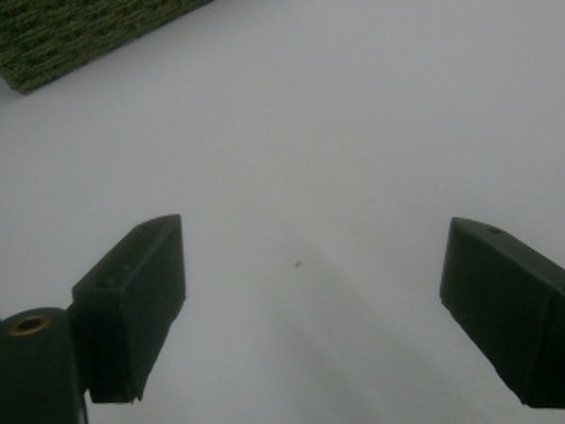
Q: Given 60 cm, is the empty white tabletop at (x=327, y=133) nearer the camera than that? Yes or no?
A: yes
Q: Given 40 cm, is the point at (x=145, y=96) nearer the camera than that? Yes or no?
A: yes
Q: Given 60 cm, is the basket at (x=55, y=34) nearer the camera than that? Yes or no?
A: yes
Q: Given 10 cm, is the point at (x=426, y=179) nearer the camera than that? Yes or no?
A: no
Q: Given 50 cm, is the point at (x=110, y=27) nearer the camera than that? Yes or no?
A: yes
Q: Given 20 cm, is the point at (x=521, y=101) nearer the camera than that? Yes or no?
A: no
